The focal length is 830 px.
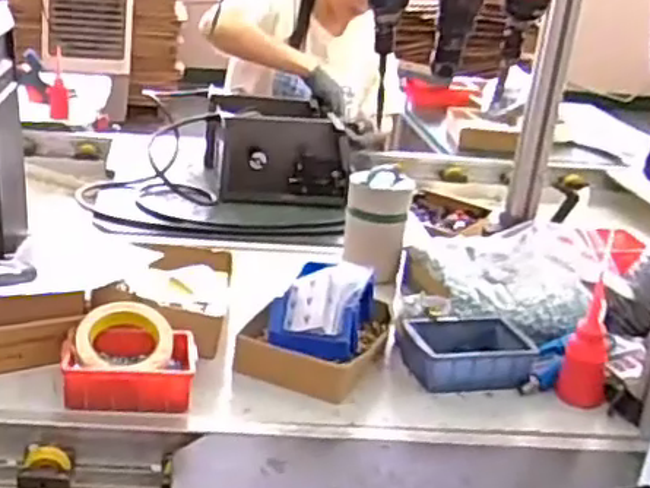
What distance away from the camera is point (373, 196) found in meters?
1.294

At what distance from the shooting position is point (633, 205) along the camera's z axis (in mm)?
2119

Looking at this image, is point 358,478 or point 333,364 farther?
point 333,364

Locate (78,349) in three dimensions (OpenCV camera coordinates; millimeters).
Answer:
(-278, 118, 903)

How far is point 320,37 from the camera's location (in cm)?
212.1

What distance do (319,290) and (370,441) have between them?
20.4cm

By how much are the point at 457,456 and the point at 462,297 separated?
0.282 meters

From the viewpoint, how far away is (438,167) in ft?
7.133

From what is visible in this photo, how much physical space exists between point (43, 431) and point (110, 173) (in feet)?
2.943

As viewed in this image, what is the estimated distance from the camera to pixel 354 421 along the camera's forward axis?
956mm

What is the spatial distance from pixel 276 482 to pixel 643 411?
17.87 inches

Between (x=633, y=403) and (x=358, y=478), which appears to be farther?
(x=633, y=403)

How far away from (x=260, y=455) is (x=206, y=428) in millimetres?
102

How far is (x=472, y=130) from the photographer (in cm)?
234.5

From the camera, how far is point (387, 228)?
1328 mm

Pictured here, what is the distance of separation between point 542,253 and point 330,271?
353 mm

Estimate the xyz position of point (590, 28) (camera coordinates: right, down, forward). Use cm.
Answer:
(79.3, -66.2, 264.6)

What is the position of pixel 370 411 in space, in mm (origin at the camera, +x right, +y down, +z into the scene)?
(47, 192, 982)

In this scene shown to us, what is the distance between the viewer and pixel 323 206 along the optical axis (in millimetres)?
1676

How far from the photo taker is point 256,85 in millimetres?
1990
